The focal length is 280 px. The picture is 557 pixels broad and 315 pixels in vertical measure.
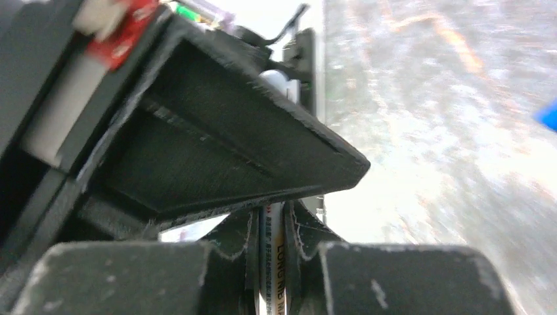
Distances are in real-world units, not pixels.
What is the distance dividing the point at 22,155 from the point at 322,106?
31.2cm

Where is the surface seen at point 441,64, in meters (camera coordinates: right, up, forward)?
(0.141, 0.081, 0.242)

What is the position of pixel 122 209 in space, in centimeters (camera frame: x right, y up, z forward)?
(-4.6, -1.5, 8.4)

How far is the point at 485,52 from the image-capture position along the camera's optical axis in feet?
0.710

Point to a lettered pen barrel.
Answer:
(270, 262)

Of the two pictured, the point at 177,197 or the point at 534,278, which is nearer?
the point at 177,197

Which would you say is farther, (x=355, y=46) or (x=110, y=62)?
(x=355, y=46)

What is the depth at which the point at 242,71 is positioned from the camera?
0.276ft

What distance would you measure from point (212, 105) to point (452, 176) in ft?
0.678

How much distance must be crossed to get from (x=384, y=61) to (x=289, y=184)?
0.789ft

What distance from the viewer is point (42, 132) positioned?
6.8 centimetres

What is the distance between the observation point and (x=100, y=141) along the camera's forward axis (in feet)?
0.249

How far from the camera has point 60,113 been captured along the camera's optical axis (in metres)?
0.068

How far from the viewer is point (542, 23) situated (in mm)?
192

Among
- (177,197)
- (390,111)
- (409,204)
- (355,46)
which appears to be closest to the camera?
(177,197)

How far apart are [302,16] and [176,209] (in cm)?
40.5

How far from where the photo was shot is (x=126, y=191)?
3.45 inches

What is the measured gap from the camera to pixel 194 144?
0.088 meters
